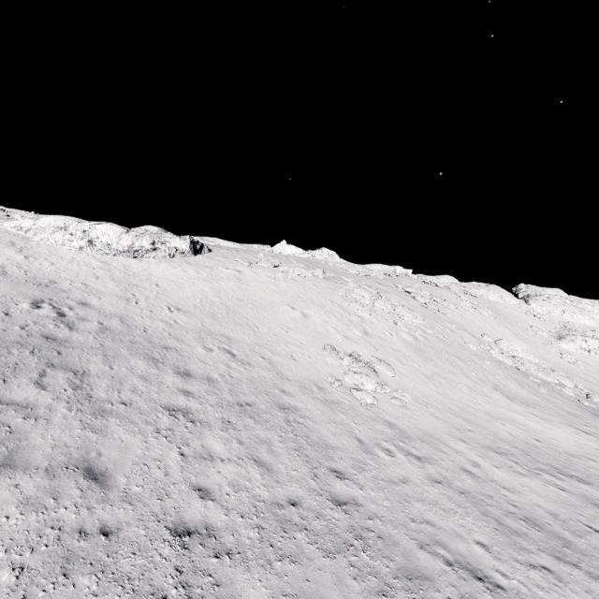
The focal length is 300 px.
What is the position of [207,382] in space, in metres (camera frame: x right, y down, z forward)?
(-3.64, 3.27, 11.83)

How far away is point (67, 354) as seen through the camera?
10.7m

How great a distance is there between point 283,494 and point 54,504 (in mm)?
4936

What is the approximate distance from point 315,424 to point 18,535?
27.4 ft

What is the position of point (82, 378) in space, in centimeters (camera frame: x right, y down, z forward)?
(-703, 257, 972)

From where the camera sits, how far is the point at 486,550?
312 inches

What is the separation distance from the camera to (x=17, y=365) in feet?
30.3

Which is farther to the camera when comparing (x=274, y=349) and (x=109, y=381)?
(x=274, y=349)

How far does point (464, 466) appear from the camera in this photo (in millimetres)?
11562

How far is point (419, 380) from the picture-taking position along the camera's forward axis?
1802cm

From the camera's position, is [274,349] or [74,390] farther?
[274,349]

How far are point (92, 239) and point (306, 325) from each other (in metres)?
18.2

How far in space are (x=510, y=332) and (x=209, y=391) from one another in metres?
39.5

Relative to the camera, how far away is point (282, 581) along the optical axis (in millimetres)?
5824

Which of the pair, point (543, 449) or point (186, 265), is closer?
point (543, 449)

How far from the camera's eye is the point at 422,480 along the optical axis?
33.1 ft

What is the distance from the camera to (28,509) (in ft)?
18.4

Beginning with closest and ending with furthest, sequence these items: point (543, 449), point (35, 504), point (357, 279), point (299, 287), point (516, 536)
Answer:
point (35, 504) → point (516, 536) → point (543, 449) → point (299, 287) → point (357, 279)

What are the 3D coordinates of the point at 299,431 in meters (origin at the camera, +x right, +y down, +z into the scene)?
(-0.02, 4.72, 10.67)

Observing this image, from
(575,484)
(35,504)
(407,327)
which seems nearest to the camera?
(35,504)

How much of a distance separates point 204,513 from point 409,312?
79.1ft

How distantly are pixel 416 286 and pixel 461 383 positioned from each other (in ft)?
72.7

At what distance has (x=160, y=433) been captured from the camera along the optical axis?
857 centimetres
